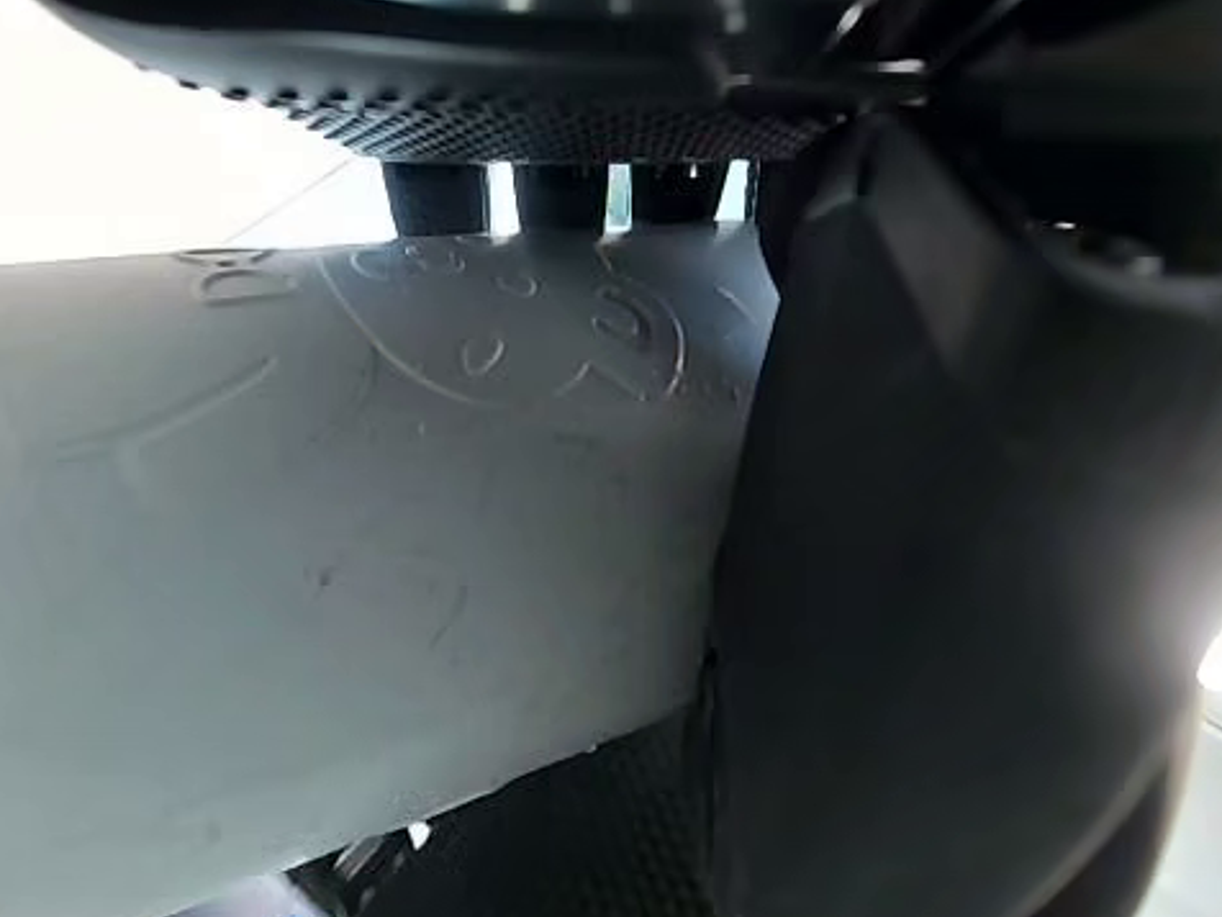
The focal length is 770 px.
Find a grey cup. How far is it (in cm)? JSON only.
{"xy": [296, 545], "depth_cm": 6.9}
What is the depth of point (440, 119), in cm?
7.1
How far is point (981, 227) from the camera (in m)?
0.048
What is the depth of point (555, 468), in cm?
7.5
